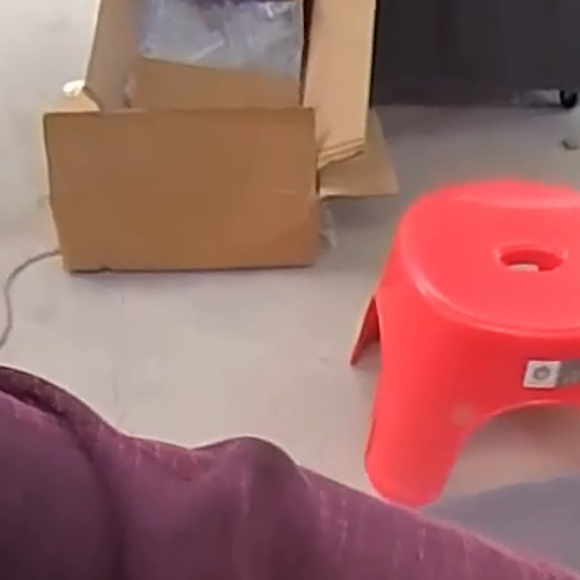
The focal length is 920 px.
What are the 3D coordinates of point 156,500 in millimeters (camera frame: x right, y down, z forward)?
(-44, 70, 306)

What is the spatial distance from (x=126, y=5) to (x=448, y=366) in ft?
2.31

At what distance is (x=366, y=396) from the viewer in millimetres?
1240

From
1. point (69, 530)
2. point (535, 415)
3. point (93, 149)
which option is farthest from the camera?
point (93, 149)

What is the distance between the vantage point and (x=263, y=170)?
1.33 metres

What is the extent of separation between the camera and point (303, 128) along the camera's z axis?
1.30 meters

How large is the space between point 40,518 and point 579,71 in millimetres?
1530

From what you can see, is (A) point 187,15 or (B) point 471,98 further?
(B) point 471,98

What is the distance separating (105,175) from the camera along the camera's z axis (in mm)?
1343

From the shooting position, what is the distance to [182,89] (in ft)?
4.28

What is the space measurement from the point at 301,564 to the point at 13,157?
1.44 m

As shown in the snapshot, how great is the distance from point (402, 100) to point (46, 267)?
739 millimetres

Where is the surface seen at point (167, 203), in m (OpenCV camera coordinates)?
(-0.176, -0.124, 1.360)

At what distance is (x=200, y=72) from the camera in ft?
4.31

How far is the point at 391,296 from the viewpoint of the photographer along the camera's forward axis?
102.8 cm

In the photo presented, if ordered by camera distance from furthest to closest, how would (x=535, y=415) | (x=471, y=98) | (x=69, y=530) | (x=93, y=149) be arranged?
(x=471, y=98)
(x=93, y=149)
(x=535, y=415)
(x=69, y=530)

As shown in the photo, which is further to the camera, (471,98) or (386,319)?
(471,98)

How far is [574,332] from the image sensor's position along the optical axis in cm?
91.6

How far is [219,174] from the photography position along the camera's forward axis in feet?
4.40

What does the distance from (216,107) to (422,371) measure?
20.24 inches

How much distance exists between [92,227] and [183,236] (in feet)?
0.43

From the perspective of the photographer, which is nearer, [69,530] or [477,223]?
[69,530]

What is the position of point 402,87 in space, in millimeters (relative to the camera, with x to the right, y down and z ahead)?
(207, -369, 1701)
